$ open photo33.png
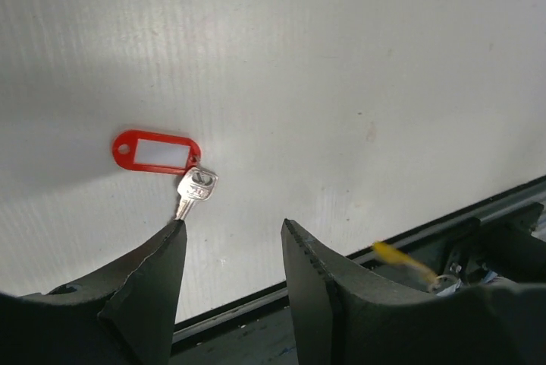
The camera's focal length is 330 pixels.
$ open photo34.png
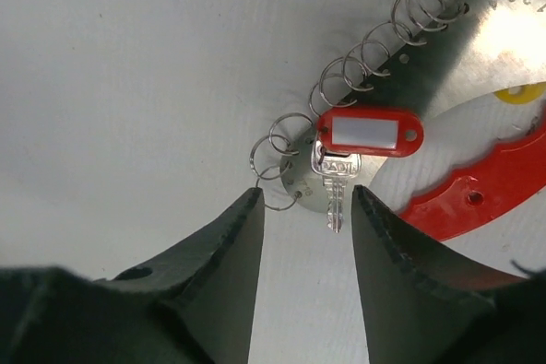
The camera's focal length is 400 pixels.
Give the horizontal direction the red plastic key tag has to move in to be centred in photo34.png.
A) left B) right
A

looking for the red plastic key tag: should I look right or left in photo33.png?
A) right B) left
B

